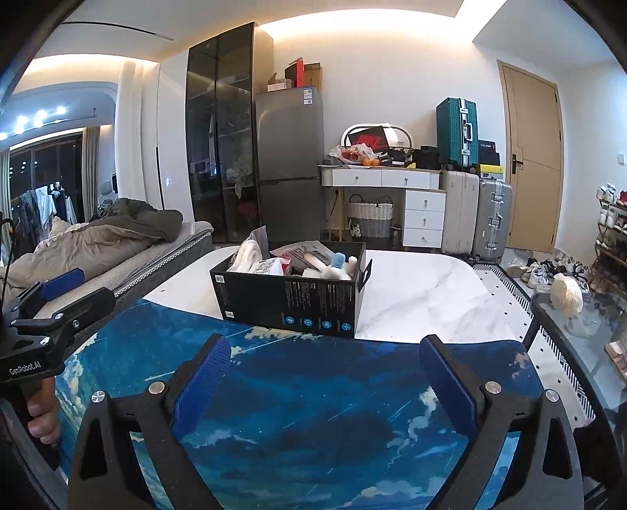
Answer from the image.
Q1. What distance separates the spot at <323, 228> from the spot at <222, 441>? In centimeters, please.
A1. 197.1 centimeters

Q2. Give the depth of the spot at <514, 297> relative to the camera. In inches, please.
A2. 48.5 inches

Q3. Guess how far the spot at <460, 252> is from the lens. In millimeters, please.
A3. 1788 millimeters

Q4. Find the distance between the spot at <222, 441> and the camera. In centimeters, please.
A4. 13.7 centimeters

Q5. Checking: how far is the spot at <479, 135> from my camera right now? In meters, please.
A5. 1.673 meters

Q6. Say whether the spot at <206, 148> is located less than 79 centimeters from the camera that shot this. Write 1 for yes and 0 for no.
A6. 0

